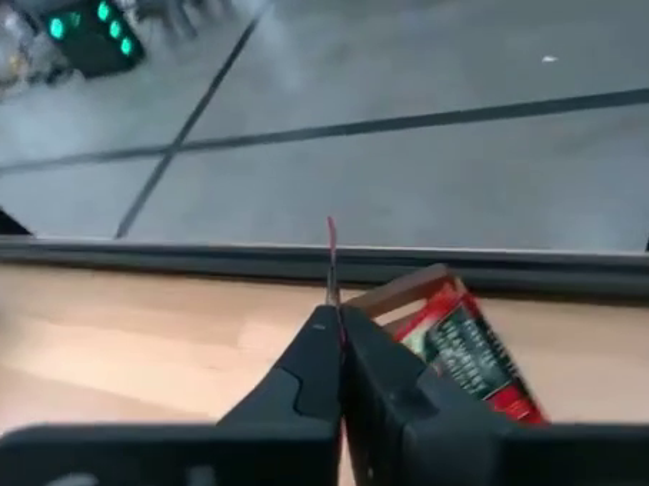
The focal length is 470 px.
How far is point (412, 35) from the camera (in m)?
2.26
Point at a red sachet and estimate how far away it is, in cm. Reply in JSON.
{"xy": [448, 335], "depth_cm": 20.6}
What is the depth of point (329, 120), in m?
2.05
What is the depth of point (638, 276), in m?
0.23
